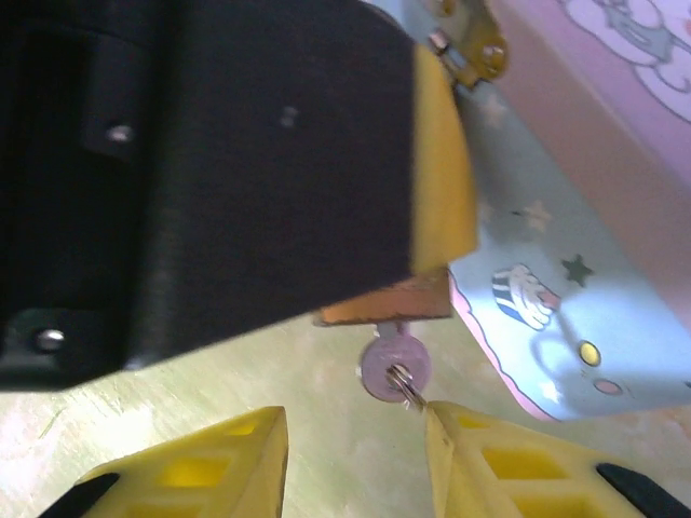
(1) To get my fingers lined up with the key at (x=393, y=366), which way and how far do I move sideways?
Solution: 0.3 in right
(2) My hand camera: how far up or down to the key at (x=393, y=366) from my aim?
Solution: 0.3 in up
